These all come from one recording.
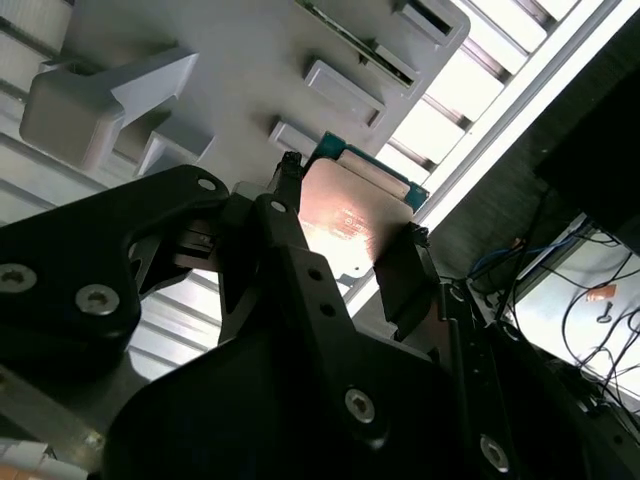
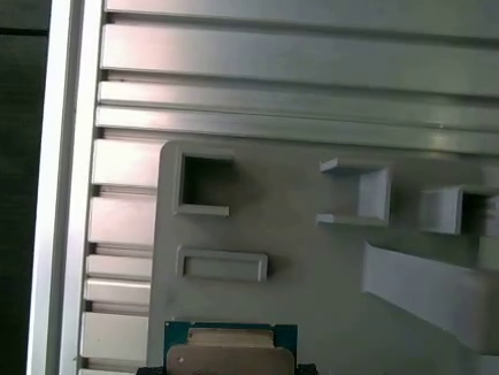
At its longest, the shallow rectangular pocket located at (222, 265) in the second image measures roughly 58mm.
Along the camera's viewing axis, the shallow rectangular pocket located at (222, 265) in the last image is 296mm out.
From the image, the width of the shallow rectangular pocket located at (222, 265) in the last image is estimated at 19mm.
